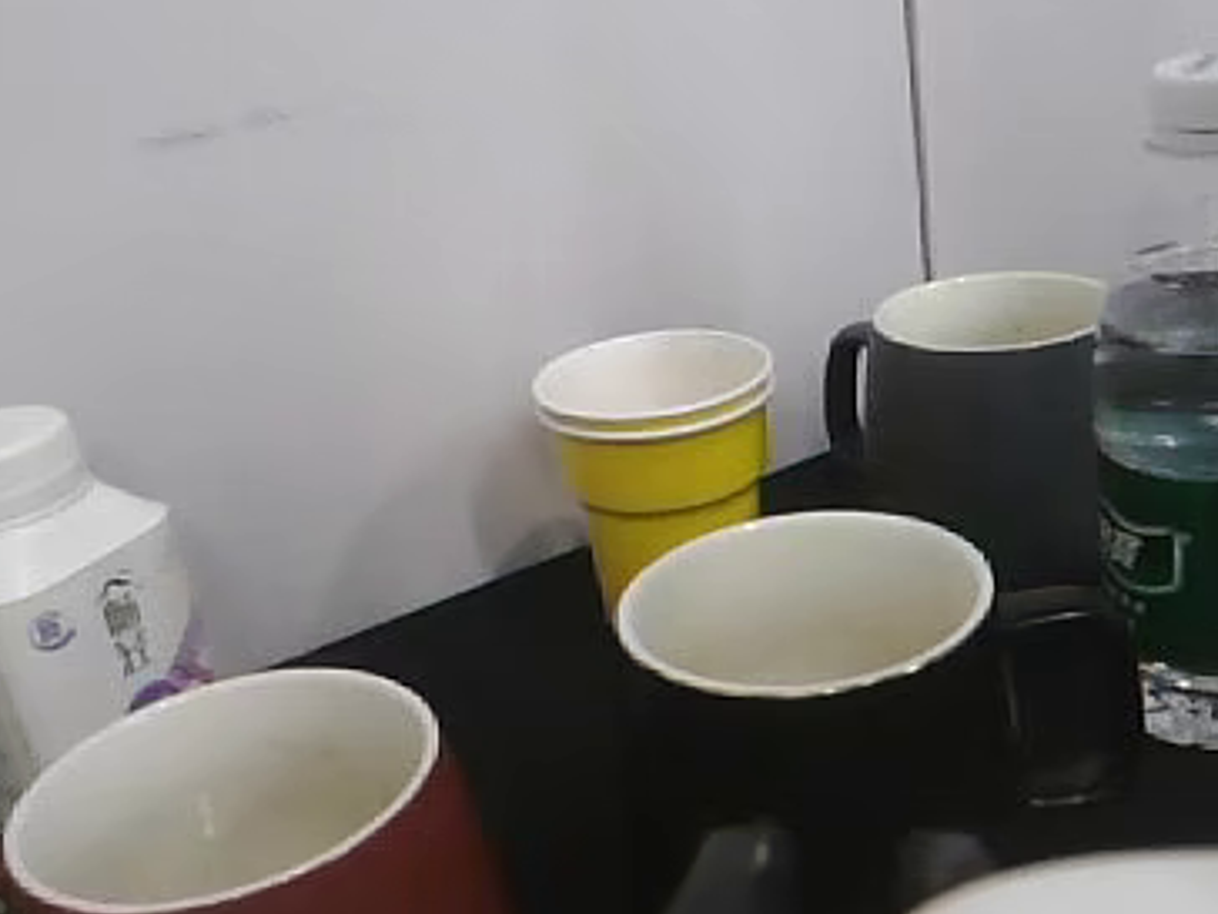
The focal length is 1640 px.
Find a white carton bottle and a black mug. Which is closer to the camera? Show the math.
White carton bottle: pixel (35, 597), depth ≈ 36.6 cm
Black mug: pixel (844, 684), depth ≈ 31.3 cm
Depths: 31.3 < 36.6
Closer to the camera: black mug
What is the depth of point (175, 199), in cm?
46.4
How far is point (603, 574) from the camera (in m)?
0.506
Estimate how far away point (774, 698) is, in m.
0.311
